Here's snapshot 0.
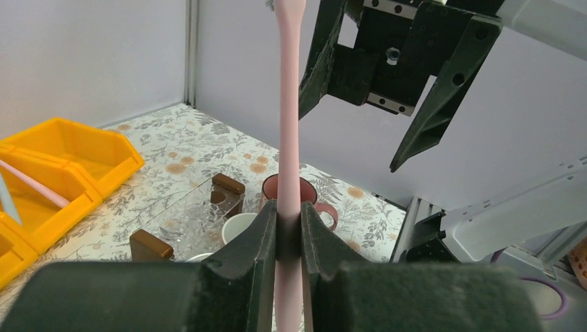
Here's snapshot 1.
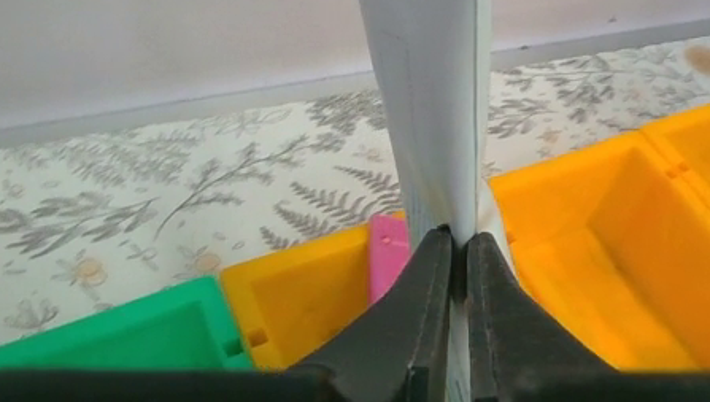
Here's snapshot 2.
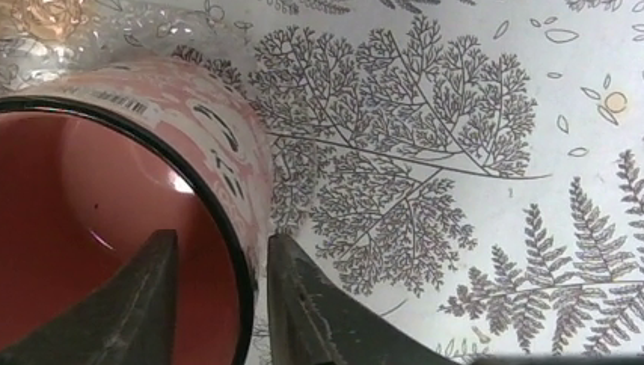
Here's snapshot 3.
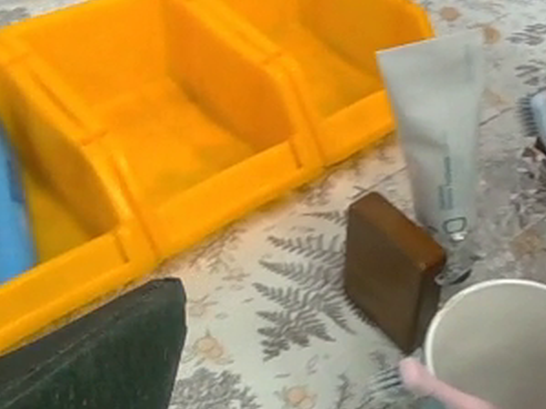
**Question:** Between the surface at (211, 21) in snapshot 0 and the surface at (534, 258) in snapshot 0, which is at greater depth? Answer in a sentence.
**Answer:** The farther one is the surface at (211, 21) in snapshot 0.

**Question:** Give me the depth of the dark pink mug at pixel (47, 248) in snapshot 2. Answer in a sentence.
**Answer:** The dark pink mug at pixel (47, 248) in snapshot 2 sits about 209mm away.

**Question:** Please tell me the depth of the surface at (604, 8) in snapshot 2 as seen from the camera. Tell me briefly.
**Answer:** Looks like 245mm.

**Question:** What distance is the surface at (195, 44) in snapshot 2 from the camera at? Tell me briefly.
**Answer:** 239mm.

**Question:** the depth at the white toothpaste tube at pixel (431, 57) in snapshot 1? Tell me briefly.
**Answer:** Approximately 137mm.

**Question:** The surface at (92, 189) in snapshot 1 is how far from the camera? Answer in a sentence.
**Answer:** The depth is 414mm.

